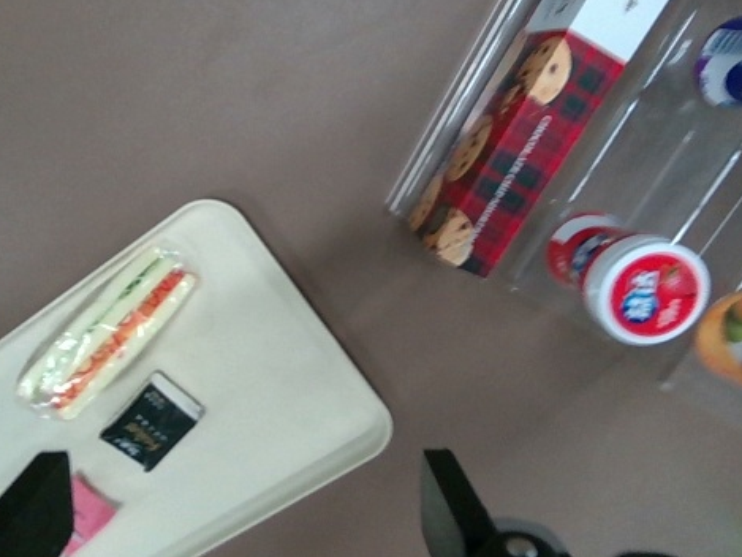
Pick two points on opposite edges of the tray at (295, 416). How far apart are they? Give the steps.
Physical size ≈ 26.7 cm
Edges: (54, 300), (227, 538)
Apparent size = √((227 - 54)² + (538 - 300)²) = 294 px
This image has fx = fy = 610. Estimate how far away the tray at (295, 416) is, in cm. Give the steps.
Distance from the camera = focal length · physical size / apparent size = 610 · 26.7 / 294 = 55.4 cm
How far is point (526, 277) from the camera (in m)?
0.48
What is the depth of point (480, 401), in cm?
51.1
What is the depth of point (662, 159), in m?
0.44
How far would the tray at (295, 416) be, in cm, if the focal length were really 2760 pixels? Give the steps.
Distance from the camera = focal length · physical size / apparent size = 2760 · 26.7 / 294 = 250.7 cm
